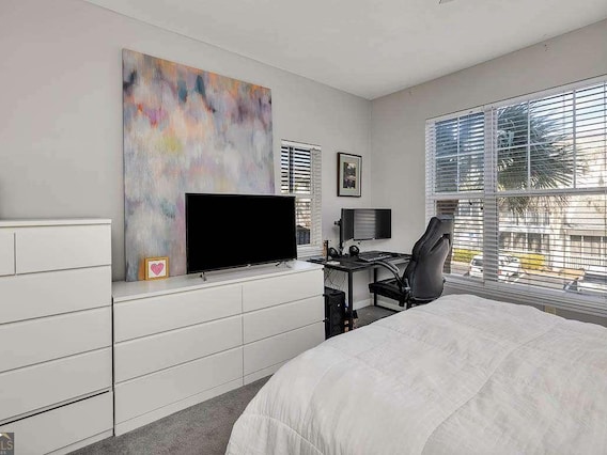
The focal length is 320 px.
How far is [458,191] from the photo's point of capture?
3.57 meters

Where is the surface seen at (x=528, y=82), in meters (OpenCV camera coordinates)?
(2.03, -1.31, 3.02)

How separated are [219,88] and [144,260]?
5.21 ft

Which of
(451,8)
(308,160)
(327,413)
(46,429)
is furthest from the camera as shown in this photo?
(308,160)

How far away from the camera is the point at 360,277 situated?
162 inches

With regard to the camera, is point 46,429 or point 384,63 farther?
point 384,63

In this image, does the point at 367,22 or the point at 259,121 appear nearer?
the point at 367,22

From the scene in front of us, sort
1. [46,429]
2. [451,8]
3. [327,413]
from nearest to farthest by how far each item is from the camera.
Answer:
[327,413] < [46,429] < [451,8]

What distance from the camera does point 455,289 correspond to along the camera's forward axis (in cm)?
360

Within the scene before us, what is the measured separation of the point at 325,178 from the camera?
3743mm

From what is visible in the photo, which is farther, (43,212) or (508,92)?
(508,92)

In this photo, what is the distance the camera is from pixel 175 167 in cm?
254

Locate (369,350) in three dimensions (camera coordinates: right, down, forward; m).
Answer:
(0.27, 0.51, 1.35)

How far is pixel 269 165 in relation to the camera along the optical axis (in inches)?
123

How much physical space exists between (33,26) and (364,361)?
9.05 ft

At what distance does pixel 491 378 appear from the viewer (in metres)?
1.18

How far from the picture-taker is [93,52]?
7.17ft

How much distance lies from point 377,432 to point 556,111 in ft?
10.6

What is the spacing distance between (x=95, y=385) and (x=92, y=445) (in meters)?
0.34

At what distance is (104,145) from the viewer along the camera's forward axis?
2244 millimetres

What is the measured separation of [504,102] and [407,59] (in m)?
1.01

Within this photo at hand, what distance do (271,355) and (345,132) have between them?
271 cm

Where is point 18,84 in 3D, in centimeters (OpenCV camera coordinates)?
(-178, -89, 193)
